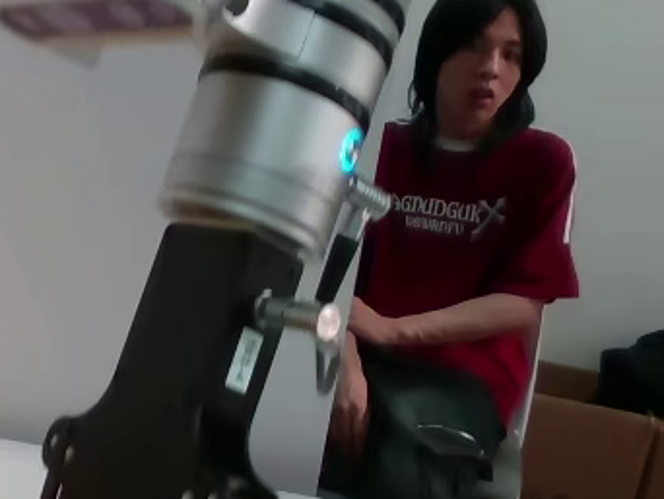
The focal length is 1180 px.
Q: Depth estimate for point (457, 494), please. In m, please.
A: Somewhere near 1.95 meters.
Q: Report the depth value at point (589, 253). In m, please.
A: Somewhere near 2.96 meters.
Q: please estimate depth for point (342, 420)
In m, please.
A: 2.02 meters, roughly.
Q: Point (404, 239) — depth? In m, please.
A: Estimated at 2.18 meters.
